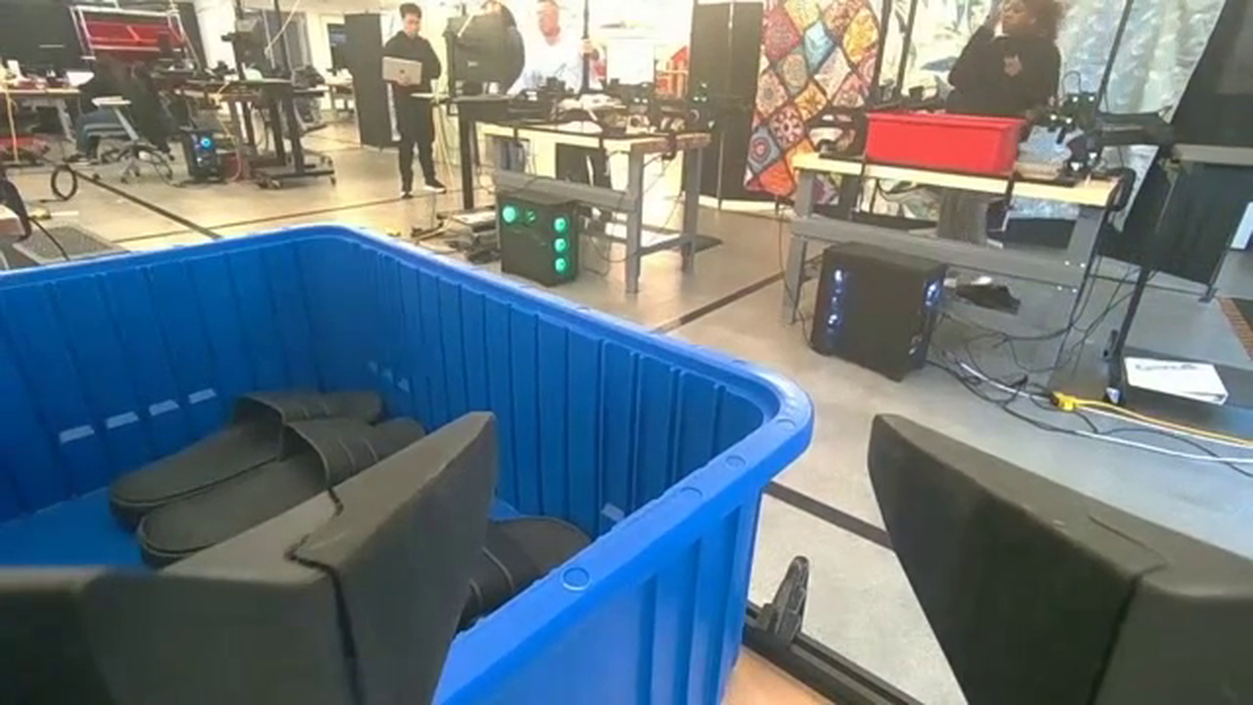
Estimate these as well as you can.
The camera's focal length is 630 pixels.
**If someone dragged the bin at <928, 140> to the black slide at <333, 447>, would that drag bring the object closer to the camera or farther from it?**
closer

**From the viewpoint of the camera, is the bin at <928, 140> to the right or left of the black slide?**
right

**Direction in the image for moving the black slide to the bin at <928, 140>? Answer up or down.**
up

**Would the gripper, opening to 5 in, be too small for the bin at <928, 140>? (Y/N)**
Y

